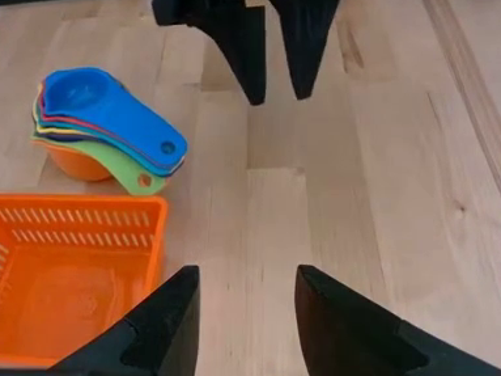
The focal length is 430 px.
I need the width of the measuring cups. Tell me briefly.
8.5 centimeters or so.
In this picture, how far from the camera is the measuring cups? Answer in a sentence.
I'd estimate 31.3 centimeters.
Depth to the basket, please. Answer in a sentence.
The depth is 32.5 centimeters.
